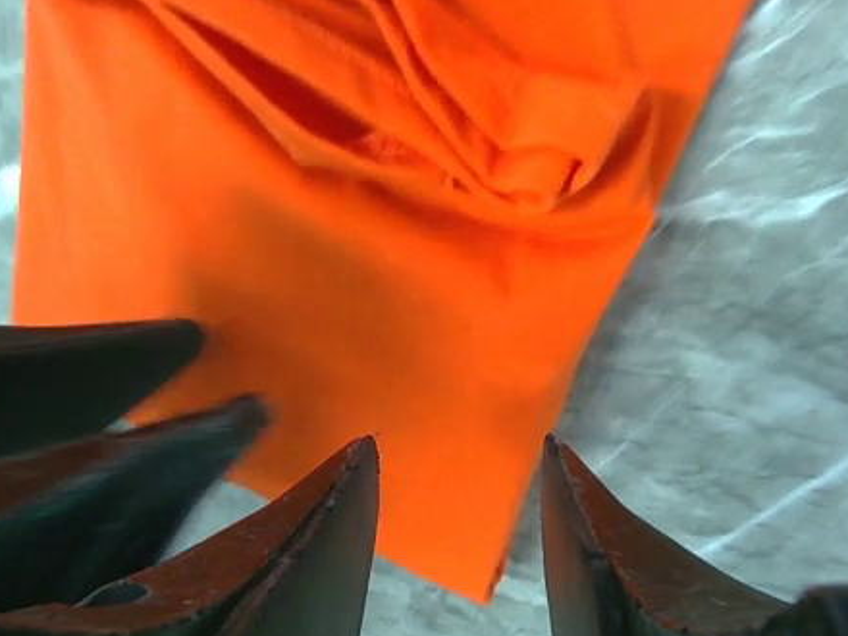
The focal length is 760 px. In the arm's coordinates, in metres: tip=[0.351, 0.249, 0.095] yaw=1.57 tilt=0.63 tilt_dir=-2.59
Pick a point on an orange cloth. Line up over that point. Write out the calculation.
Orange cloth: at (372, 139)
Spot straight below the gripper: (534, 372)
Offset right in the image ≈ -0.042 m
Offset up in the image ≈ 0.056 m
Image right, in the arm's axes = (cos(yaw), sin(yaw)) = (cos(1.57), sin(1.57)) = (0.001, 1.000)
Image up, in the arm's axes = (-sin(yaw), cos(yaw)) = (-1.000, 0.001)
Move = offset right × image right + offset up × image up = -0.042 × (0.001, 1.000) + 0.056 × (-1.000, 0.001) = (-0.056, -0.042) m
Goal = tip + move = (0.351, 0.249) + (-0.056, -0.042) = (0.295, 0.207) m
Distance to move = √((-0.056)² + (-0.042)²) = 0.070 m
Lined up to begin with (within 0.02 m)? 0.070 ≥ 0.02, so no
